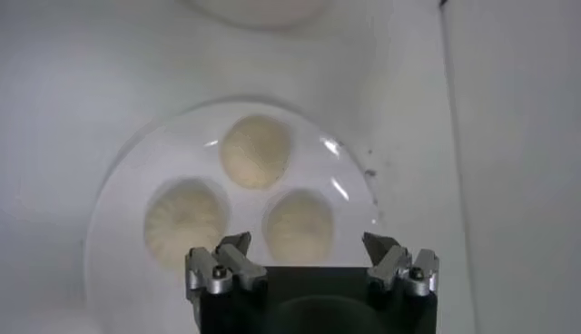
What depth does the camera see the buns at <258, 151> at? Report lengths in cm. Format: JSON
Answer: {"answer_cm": 33.5}
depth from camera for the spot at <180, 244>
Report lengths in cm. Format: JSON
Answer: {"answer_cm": 30.7}
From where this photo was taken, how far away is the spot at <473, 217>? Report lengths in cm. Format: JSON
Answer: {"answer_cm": 39.3}
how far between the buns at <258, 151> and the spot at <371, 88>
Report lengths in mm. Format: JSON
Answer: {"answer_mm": 171}
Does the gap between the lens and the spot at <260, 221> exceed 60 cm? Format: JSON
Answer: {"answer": false}
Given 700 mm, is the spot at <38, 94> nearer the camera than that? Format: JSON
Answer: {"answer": true}
